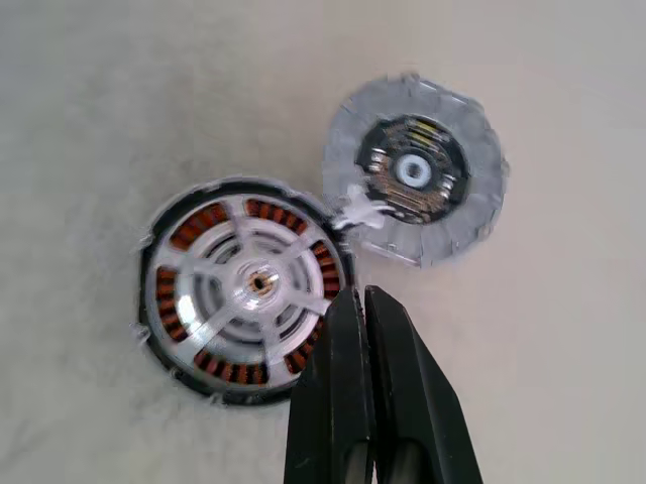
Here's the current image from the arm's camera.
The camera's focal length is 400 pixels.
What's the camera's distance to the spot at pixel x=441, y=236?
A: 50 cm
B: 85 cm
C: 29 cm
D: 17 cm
D
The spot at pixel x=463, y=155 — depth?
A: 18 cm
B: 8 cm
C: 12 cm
A
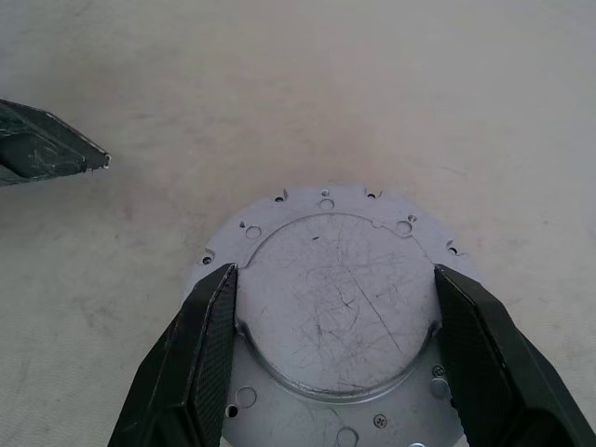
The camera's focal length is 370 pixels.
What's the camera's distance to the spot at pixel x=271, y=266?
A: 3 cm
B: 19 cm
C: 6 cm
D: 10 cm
D
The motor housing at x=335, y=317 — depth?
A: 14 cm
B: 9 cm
B
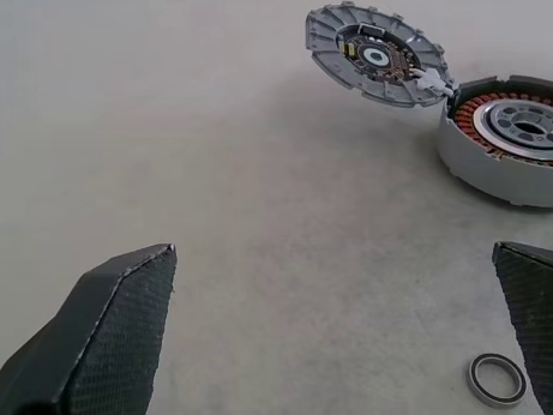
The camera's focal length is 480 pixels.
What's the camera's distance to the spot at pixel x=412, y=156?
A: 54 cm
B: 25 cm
B
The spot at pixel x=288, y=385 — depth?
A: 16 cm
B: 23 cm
A
